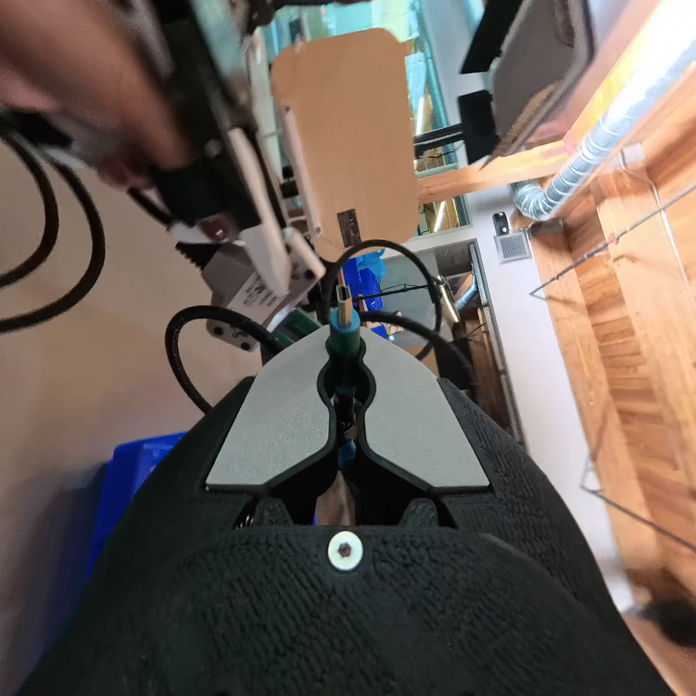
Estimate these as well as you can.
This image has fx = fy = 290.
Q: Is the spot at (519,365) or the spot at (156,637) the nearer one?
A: the spot at (156,637)
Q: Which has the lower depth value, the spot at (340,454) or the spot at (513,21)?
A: the spot at (340,454)
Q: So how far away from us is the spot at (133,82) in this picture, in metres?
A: 0.117 m
